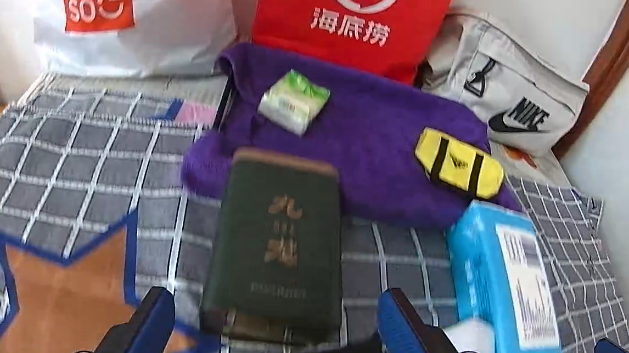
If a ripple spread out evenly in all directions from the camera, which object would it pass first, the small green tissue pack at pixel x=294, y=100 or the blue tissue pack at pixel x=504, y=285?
the blue tissue pack
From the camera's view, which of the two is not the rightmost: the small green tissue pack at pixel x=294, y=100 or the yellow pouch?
the small green tissue pack
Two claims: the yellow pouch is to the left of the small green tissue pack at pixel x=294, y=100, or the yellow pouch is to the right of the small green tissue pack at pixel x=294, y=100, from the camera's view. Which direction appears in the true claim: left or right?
right
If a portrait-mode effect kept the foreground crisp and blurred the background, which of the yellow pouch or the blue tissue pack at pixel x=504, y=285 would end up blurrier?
the yellow pouch
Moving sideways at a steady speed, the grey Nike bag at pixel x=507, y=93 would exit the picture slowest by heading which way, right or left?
left
